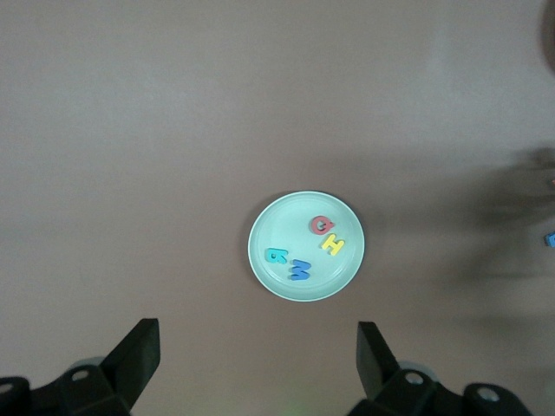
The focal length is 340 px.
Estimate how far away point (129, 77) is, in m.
0.52
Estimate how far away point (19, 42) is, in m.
0.50
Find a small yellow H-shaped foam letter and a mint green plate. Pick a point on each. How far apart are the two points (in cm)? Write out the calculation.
Small yellow H-shaped foam letter: pixel (330, 242), depth ≈ 59.1 cm
Mint green plate: pixel (284, 237), depth ≈ 59.2 cm
Difference in the image plane ≈ 8.2 cm
Depth difference = 59.2 - 59.1 = 0.1 cm
Distance = √(difference in the image plane² + depth difference²) = √(8.2² + 0.1²) = 8.2 cm
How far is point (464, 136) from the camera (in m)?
0.57
